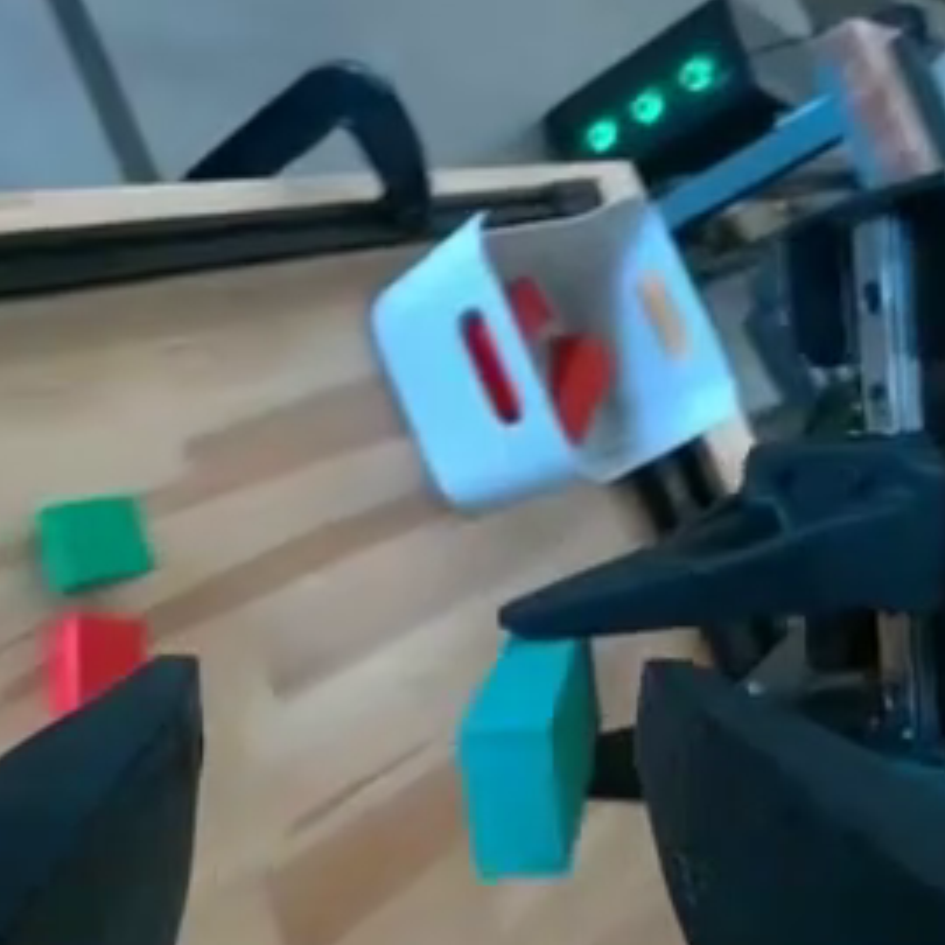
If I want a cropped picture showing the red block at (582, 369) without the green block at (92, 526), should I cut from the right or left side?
left
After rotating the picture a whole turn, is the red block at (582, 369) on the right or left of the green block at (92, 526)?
right
